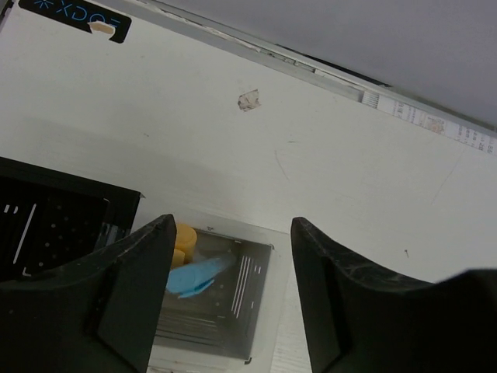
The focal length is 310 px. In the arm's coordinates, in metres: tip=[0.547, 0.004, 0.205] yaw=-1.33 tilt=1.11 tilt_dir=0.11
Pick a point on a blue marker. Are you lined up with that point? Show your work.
Blue marker: pixel (199, 275)
Where the gripper would land if it went straight down: (214, 231)
Offset right in the picture ~ -0.009 m
Offset up in the picture ~ -0.029 m
Picture right, in the arm's axes = (cos(yaw), sin(yaw)) = (cos(-1.33), sin(-1.33)) = (0.238, -0.971)
Picture up, in the arm's axes = (-sin(yaw), cos(yaw)) = (0.971, 0.238)
Move = offset right * picture right + offset up * picture up = -0.009 * (0.238, -0.971) + (-0.029) * (0.971, 0.238) = (-0.030, 0.002) m
Target = tip + move = (0.547, 0.004) + (-0.030, 0.002) = (0.517, 0.006) m
Length of the move = sqrt((-0.030)**2 + 0.002**2) = 0.030 m
Lined up (within 0.02 m)? 0.030 >= 0.02, so no
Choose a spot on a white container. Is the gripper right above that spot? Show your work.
White container: pixel (260, 260)
Where the gripper would land if it went straight down: (214, 231)
Offset right in the picture ~ 0.035 m
Offset up in the picture ~ -0.020 m
Picture right, in the arm's axes = (cos(yaw), sin(yaw)) = (cos(-1.33), sin(-1.33)) = (0.238, -0.971)
Picture up, in the arm's axes = (-sin(yaw), cos(yaw)) = (0.971, 0.238)
Move = offset right * picture right + offset up * picture up = 0.035 * (0.238, -0.971) + (-0.020) * (0.971, 0.238) = (-0.011, -0.039) m
Target = tip + move = (0.547, 0.004) + (-0.011, -0.039) = (0.536, -0.035) m
Length of the move = sqrt((-0.011)**2 + (-0.039)**2) = 0.041 m
Lined up (within 0.02 m)? 0.041 >= 0.02, so no
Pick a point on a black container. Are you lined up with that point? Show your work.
Black container: pixel (54, 226)
Where the gripper would land if it went straight down: (214, 231)
Offset right in the picture ~ -0.131 m
Offset up in the picture ~ 0.008 m
Picture right, in the arm's axes = (cos(yaw), sin(yaw)) = (cos(-1.33), sin(-1.33)) = (0.238, -0.971)
Picture up, in the arm's axes = (-sin(yaw), cos(yaw)) = (0.971, 0.238)
Move = offset right * picture right + offset up * picture up = -0.131 * (0.238, -0.971) + 0.008 * (0.971, 0.238) = (-0.023, 0.129) m
Target = tip + move = (0.547, 0.004) + (-0.023, 0.129) = (0.524, 0.133) m
Length of the move = sqrt((-0.023)**2 + 0.129**2) = 0.131 m
Lined up (within 0.02 m)? 0.131 >= 0.02, so no
